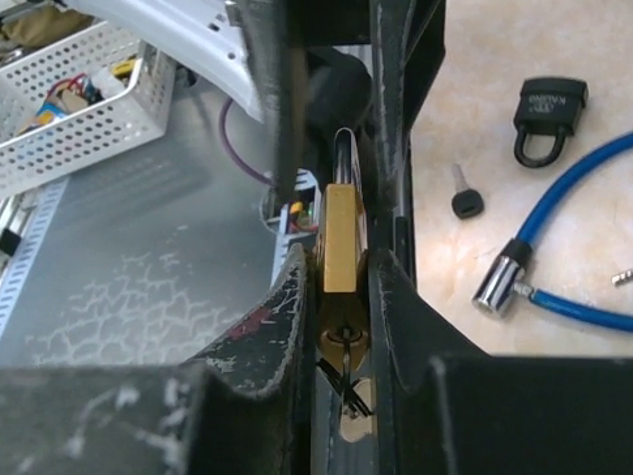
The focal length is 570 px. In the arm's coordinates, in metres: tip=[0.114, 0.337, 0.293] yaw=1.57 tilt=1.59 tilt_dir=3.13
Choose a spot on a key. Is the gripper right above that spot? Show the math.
Key: at (467, 202)
Spot straight below the gripper: (354, 257)
Error right in the image ≈ -0.001 m
Error up in the image ≈ 0.223 m
Image right, in the arm's axes = (cos(yaw), sin(yaw)) = (cos(1.57), sin(1.57)) = (0.001, 1.000)
Image up, in the arm's axes = (-sin(yaw), cos(yaw)) = (-1.000, 0.001)
Move = error right × image right + error up × image up = -0.001 × (0.001, 1.000) + 0.223 × (-1.000, 0.001) = (-0.223, -0.001) m
Goal = tip + move = (0.114, 0.337) + (-0.223, -0.001) = (-0.109, 0.336) m
Length of the move = √((-0.223)² + (-0.001)²) = 0.223 m
Lined up (within 0.02 m)? 0.223 ≥ 0.02, so no
